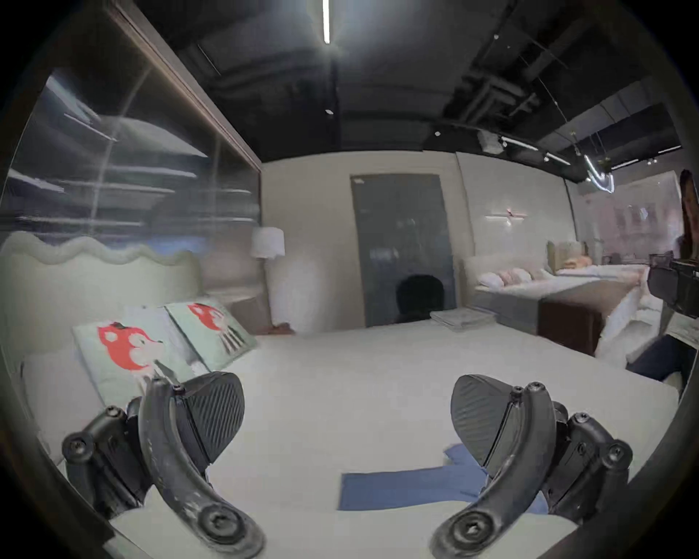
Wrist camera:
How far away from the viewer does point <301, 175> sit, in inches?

112.1 inches

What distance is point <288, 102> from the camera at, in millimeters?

2422 millimeters

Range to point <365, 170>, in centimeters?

285.9 centimeters

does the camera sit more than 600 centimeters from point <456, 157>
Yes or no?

no

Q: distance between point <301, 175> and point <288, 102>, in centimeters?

137.0 centimeters

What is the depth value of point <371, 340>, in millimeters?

1077 millimeters

